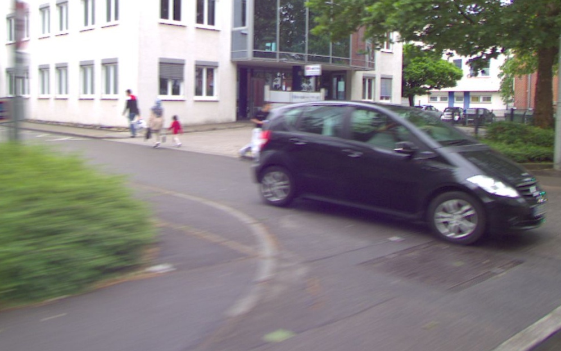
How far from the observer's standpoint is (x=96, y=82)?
25.2 metres

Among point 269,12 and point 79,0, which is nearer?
point 79,0

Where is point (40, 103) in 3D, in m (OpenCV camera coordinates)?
(-13.36, -3.77, 29.33)

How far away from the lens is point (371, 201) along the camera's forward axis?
299 inches

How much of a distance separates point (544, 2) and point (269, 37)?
18.0 m

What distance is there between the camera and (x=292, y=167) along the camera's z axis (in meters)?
8.19

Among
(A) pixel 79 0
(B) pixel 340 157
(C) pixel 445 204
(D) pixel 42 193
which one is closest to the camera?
(D) pixel 42 193

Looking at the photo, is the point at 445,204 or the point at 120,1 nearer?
the point at 445,204

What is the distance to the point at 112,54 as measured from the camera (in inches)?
952

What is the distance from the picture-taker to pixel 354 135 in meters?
9.32

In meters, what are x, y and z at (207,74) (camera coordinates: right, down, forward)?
(-3.75, -4.97, 28.18)

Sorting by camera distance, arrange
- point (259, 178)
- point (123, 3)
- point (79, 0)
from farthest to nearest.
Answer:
point (79, 0), point (123, 3), point (259, 178)

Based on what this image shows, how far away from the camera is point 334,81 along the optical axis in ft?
118

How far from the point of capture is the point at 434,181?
701 cm

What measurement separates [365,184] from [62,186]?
158 inches

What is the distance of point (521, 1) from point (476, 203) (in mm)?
12687

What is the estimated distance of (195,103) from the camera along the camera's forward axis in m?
25.6

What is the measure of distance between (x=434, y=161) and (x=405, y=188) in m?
0.46

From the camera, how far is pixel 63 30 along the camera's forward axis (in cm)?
2726

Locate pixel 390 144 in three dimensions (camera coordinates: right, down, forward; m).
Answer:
(1.54, -0.45, 8.32)

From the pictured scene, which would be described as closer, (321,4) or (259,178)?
(259,178)

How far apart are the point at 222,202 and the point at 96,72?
19182mm

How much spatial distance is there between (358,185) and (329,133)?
0.82 m
